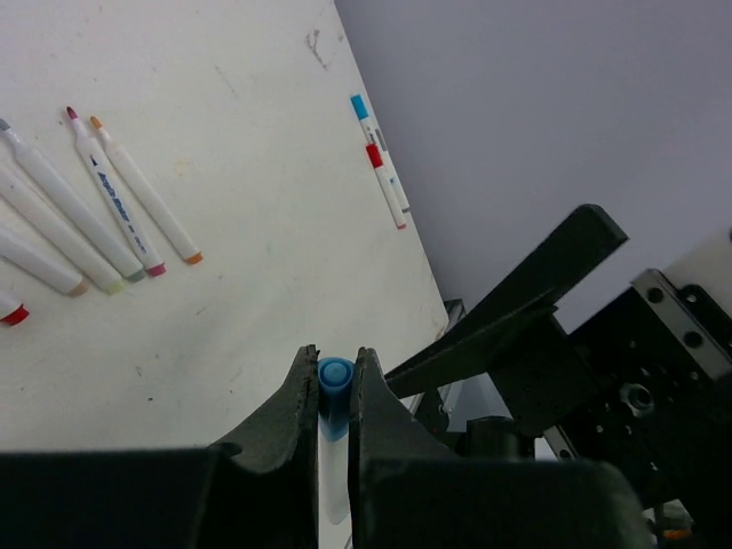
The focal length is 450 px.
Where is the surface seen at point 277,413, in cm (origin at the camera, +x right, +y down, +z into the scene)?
(-1.9, 2.7, 8.9)

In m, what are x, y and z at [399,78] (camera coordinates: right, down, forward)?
(0.037, -0.278, 0.618)

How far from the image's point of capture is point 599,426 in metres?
0.184

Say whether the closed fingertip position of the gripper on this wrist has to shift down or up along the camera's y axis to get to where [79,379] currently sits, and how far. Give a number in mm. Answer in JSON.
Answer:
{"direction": "down", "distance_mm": 33}

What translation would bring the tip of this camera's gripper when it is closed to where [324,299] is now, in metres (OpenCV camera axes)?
(-0.042, -0.003, 0.308)

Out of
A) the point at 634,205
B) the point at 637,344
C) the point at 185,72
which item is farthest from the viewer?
the point at 634,205

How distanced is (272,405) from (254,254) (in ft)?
0.997

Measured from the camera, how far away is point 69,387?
0.246 m

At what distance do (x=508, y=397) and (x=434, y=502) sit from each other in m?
0.202

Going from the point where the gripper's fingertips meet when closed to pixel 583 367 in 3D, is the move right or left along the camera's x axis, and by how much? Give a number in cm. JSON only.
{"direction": "right", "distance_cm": 9.6}

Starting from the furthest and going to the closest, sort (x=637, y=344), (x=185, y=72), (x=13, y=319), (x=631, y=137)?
(x=631, y=137)
(x=185, y=72)
(x=13, y=319)
(x=637, y=344)

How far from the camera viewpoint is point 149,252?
289 millimetres

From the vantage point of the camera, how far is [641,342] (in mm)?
173

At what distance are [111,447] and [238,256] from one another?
16.5 cm

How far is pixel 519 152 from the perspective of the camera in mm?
611

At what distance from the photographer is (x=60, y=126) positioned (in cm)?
26.1

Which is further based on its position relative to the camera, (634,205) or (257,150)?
(634,205)

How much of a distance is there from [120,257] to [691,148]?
2.030 ft

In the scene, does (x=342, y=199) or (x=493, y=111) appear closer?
(x=342, y=199)

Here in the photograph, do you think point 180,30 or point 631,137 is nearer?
point 180,30

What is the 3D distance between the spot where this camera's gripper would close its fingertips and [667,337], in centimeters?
12.0

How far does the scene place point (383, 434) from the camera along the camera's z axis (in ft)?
0.257

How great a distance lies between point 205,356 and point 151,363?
0.043 metres

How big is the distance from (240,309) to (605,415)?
0.891 feet

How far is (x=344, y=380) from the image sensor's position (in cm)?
11.3

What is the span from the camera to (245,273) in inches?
14.60

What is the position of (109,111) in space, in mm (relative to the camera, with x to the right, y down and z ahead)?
(-173, -109, 289)
